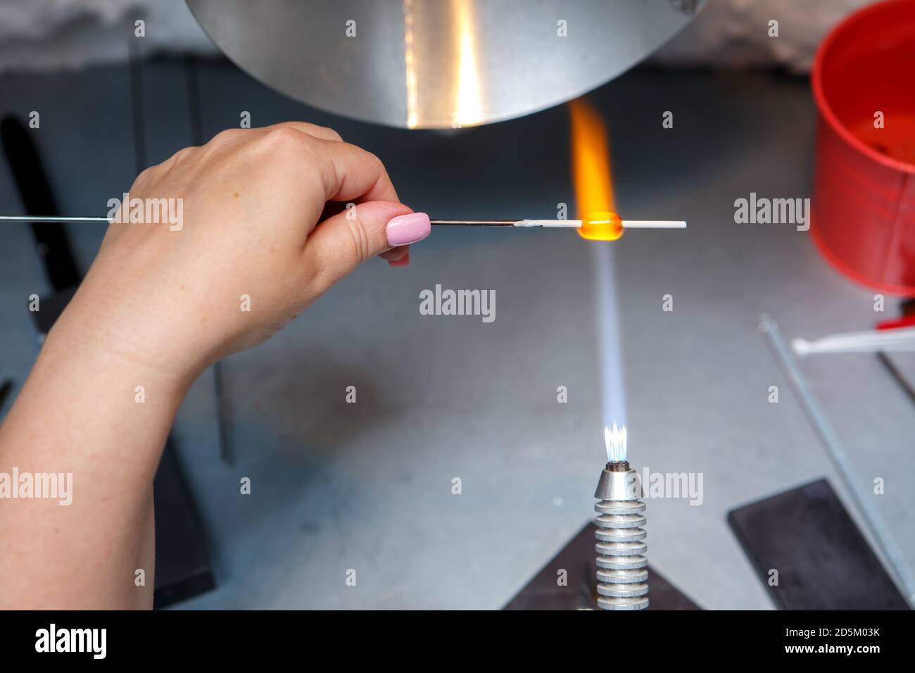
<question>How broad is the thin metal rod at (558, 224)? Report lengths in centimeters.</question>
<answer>Best guess: 0.3 centimeters.</answer>
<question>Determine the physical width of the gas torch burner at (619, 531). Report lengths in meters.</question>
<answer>It measures about 0.017 meters.</answer>
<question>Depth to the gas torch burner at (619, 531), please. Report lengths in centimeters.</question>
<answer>The gas torch burner at (619, 531) sits about 48.0 centimeters away.</answer>
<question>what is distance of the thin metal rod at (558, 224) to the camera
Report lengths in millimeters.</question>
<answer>Depth: 542 millimeters.</answer>
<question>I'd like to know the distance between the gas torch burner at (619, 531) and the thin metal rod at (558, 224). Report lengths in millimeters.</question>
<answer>Looks like 128 millimeters.</answer>
